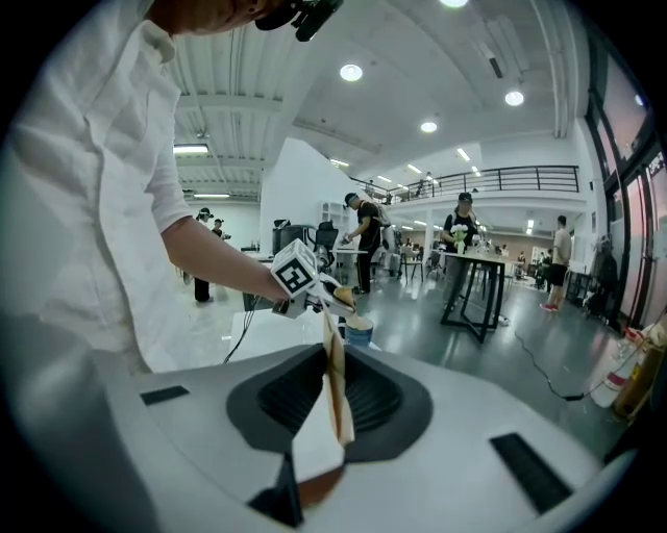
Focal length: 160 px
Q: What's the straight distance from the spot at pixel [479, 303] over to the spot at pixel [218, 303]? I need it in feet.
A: 14.2 ft.
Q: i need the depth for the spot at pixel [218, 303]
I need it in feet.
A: 7.6 ft.
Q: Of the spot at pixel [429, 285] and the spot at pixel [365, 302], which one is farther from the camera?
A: The spot at pixel [429, 285].
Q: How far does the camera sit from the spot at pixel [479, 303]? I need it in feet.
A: 6.4 ft.
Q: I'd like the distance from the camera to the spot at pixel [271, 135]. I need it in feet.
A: 6.6 ft.
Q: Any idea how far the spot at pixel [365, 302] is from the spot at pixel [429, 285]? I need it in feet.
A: 6.0 ft.
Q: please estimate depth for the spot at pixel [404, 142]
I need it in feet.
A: 17.5 ft.
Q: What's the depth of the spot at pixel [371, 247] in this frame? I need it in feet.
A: 7.6 ft.
